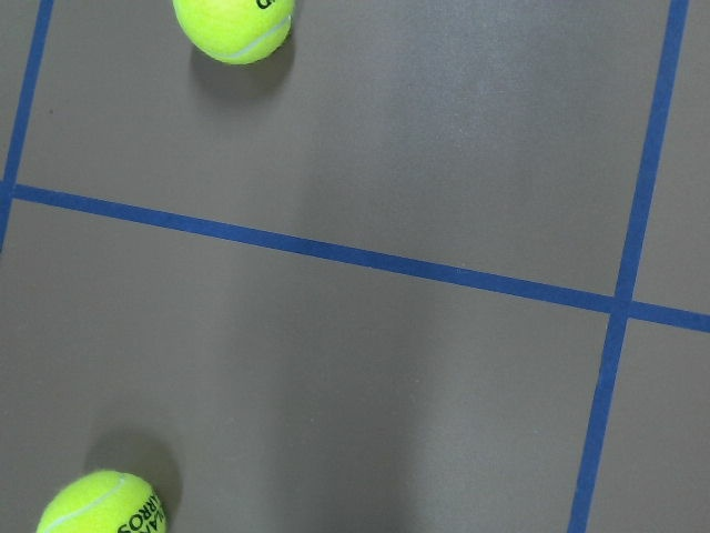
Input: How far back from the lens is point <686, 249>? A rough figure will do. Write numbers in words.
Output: twelve inches
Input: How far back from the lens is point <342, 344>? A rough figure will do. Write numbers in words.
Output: thirteen inches
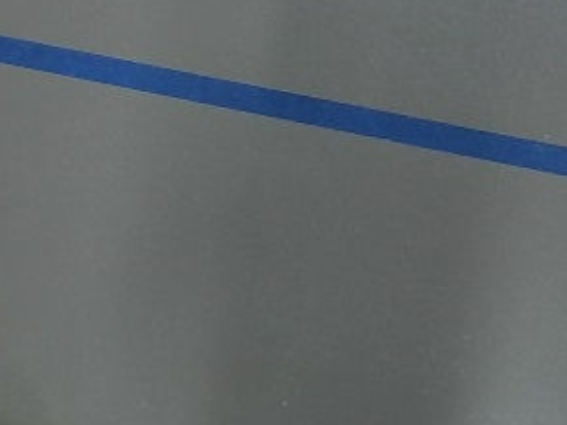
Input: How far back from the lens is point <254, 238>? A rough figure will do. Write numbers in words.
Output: thirteen inches
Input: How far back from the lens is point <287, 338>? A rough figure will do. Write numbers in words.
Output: thirteen inches
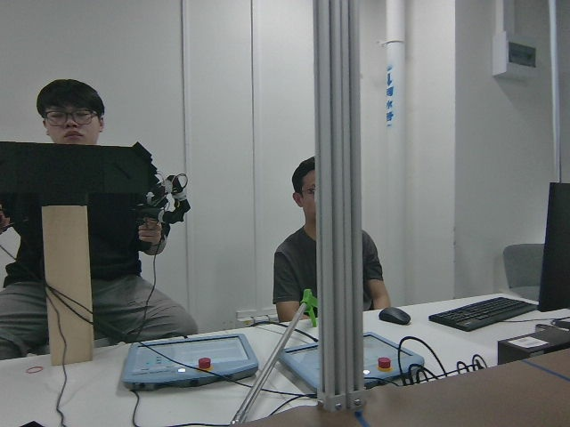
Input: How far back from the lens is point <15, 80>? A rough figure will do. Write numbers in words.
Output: eighty-five inches
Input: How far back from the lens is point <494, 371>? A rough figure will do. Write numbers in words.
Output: twenty-nine inches
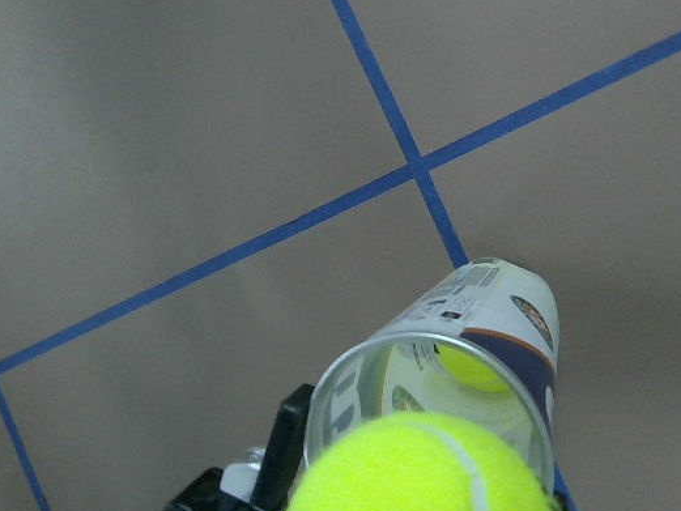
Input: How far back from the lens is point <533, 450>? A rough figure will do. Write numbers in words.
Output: eight inches
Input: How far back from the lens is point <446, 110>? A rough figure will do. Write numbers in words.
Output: fifteen inches
